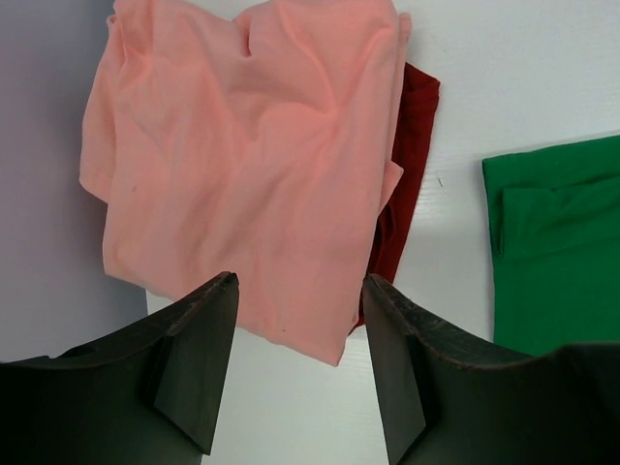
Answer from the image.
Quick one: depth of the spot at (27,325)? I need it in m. Looks like 0.299 meters.
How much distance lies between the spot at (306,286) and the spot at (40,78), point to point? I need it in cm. ~28.1 centimeters
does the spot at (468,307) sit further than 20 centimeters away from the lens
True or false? True
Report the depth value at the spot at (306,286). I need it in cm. 25.4 centimeters, roughly.
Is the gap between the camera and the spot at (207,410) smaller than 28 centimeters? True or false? True
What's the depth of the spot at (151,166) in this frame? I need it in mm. Maybe 302 millimeters.
